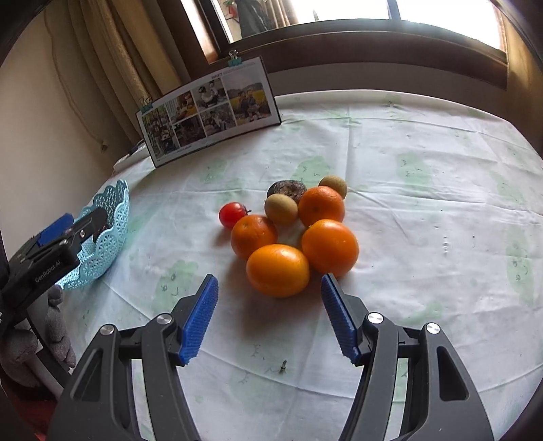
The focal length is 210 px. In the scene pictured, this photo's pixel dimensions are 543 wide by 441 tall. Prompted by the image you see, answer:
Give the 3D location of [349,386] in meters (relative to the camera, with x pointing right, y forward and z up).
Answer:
(0.050, 0.093, -0.101)

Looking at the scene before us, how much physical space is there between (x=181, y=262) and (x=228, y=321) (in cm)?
8.6

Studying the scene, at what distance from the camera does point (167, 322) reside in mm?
70

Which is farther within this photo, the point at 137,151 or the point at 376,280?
the point at 137,151

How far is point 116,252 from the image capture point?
230 mm

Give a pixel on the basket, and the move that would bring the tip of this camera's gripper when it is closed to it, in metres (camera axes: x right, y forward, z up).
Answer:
(102, 237), offset (-0.197, 0.057, 0.020)

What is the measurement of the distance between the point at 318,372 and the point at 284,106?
0.456 meters

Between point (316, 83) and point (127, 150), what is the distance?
908 millimetres

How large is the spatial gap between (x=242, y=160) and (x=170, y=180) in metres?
0.145

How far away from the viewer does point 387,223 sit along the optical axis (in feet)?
0.528

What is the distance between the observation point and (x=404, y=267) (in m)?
0.132

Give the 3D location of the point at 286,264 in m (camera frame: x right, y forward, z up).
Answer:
(0.011, 0.131, -0.026)

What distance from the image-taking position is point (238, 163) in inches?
11.72

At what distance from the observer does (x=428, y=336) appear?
55 millimetres

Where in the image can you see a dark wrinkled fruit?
(287, 189)

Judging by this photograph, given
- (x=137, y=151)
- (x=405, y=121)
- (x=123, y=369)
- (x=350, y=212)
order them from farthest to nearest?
(x=137, y=151), (x=405, y=121), (x=350, y=212), (x=123, y=369)

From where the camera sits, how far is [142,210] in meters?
0.305

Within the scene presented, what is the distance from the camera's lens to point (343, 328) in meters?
0.077

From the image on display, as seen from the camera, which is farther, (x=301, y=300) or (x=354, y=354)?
(x=301, y=300)
